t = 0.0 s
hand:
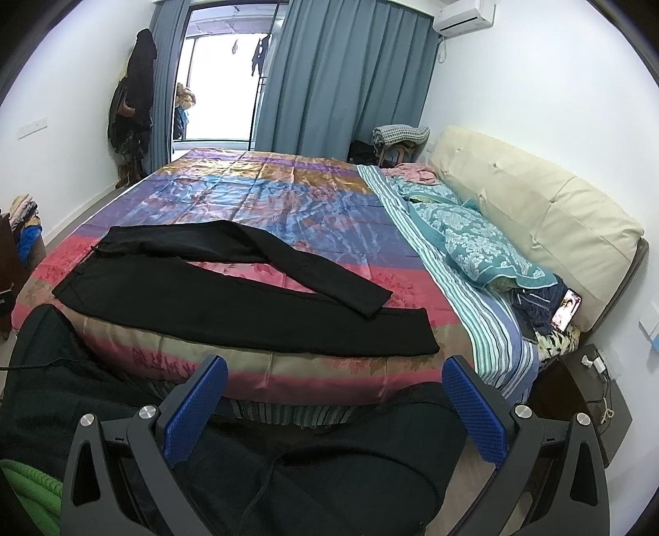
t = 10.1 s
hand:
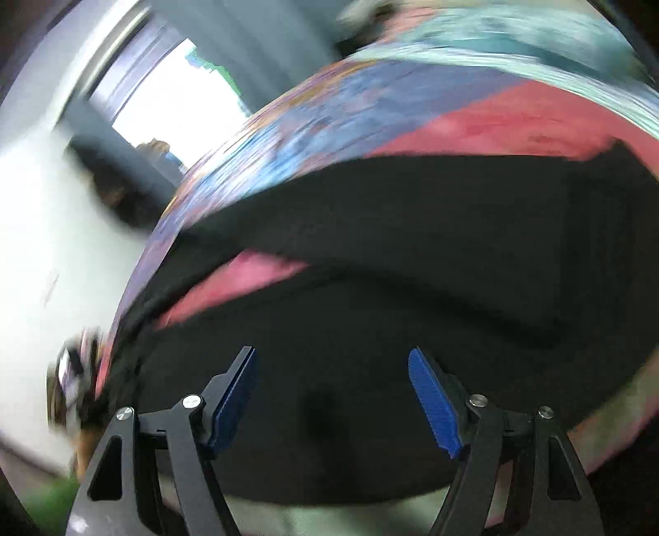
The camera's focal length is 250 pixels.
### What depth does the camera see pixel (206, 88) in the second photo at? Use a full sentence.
Looking through the camera, pixel (206, 88) in the second photo is about 251.5 cm away.

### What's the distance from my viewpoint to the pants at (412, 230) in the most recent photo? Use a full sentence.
The camera depth at the pants at (412, 230) in the most recent photo is 17.0 cm.

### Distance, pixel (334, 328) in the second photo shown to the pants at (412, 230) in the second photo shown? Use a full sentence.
The real-world distance between pixel (334, 328) in the second photo shown and the pants at (412, 230) in the second photo shown is approximately 8.6 cm.

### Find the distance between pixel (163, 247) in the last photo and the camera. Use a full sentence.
As far as I can tell, pixel (163, 247) in the last photo is 55.5 cm from the camera.

